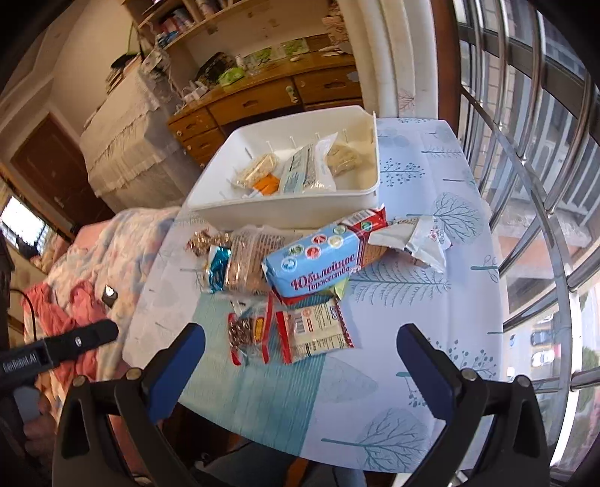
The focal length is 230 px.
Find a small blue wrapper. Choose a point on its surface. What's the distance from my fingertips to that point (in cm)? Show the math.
Where the fingertips would meet: pixel (302, 320), depth ~ 12.9 cm
Small blue wrapper: pixel (217, 270), depth ~ 34.5 cm
Forward = object depth - fingertip depth = 34.5 - 12.9 = 21.6 cm
Right of the fingertips ~ -13.2 cm
Down from the fingertips ~ -1.7 cm
Distance = sqrt(forward**2 + right**2 + down**2) = sqrt(21.6**2 + (-13.2)**2 + (-1.7)**2) = 25.4 cm
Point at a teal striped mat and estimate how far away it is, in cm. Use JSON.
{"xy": [233, 393], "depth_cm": 26.9}
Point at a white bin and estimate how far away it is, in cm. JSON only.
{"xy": [284, 213], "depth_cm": 32.7}
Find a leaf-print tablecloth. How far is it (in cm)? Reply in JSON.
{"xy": [431, 299], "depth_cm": 25.1}
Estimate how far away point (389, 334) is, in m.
0.250
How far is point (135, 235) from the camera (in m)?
0.801
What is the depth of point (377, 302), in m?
0.275
